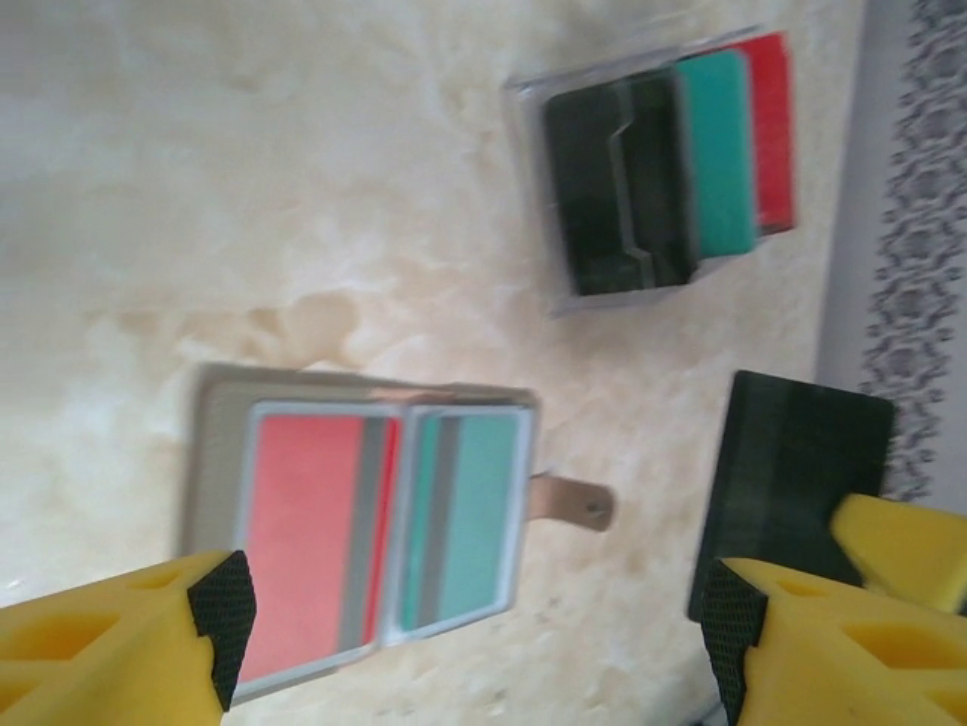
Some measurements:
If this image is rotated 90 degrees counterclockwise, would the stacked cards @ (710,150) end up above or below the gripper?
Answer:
above
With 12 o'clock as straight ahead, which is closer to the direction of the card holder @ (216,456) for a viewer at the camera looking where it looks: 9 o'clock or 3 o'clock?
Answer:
9 o'clock
